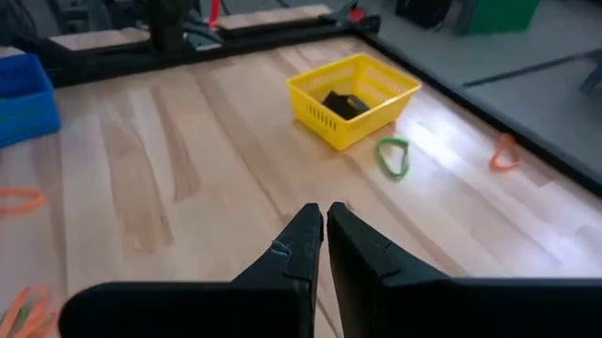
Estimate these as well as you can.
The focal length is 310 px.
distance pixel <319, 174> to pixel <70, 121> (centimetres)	33.0
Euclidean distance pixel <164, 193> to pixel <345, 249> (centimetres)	28.8
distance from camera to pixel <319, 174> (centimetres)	35.8
